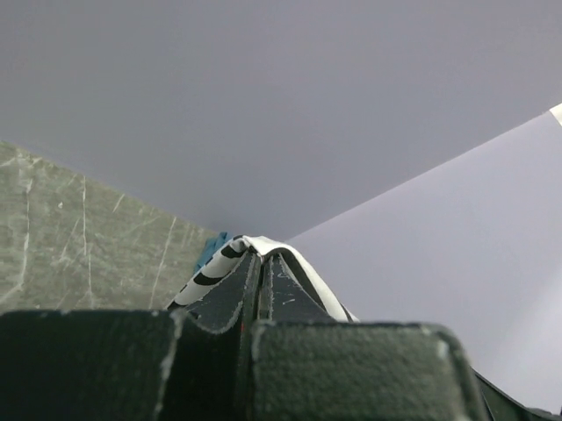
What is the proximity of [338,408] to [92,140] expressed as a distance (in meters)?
0.74

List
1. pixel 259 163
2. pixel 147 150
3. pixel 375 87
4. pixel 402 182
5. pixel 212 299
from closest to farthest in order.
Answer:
pixel 212 299
pixel 375 87
pixel 147 150
pixel 259 163
pixel 402 182

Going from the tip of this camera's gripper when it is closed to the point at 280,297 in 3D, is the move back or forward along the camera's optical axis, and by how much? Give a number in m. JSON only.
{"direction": "back", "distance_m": 0.061}

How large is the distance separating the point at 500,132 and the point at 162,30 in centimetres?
77.8

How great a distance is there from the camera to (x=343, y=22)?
21.12 inches

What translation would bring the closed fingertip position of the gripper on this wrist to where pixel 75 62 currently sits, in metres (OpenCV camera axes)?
(-0.308, -0.249, 0.374)

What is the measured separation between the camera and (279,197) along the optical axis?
0.91m

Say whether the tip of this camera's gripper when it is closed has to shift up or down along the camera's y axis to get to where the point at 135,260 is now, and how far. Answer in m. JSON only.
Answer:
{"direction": "down", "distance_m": 0.086}

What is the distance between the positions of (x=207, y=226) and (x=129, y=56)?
523 millimetres

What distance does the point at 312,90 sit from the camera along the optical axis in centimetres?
63.5

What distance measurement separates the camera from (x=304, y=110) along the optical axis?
0.67 metres

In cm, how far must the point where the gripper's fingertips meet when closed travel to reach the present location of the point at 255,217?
82.0

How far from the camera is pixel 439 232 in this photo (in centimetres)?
83.3

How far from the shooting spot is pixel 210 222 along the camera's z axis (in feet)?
3.13

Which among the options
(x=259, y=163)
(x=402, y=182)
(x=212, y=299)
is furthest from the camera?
(x=402, y=182)

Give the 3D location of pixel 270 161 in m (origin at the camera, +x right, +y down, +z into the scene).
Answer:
(-0.022, -0.116, 0.782)

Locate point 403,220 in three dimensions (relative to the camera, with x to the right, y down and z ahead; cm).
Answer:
(32.4, 2.1, 90.0)

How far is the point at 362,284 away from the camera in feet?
2.96

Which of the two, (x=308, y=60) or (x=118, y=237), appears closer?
(x=308, y=60)

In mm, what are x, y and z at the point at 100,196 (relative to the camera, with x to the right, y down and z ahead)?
(-384, -36, 733)

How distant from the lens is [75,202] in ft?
2.23

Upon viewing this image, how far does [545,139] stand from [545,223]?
7.94 inches

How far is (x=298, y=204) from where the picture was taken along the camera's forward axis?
3.110ft

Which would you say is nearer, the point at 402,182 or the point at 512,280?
the point at 512,280

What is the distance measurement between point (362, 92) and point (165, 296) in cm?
59.5

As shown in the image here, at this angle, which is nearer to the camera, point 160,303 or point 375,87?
point 375,87

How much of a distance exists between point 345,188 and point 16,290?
725 millimetres
